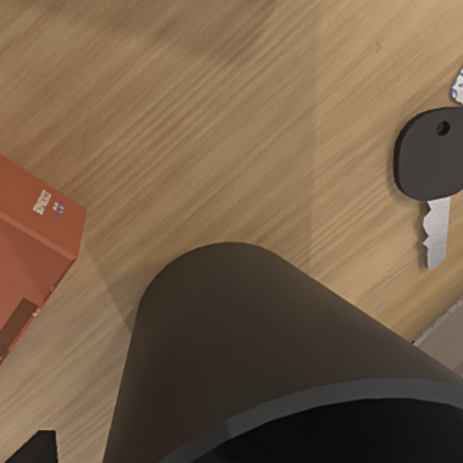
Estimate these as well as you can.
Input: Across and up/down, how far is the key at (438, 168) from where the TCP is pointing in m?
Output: Move the gripper 0.084 m to the right and 0.061 m up.
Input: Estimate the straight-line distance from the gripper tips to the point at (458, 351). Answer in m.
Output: Approximately 0.105 m.
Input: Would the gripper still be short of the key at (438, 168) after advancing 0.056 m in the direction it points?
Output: no
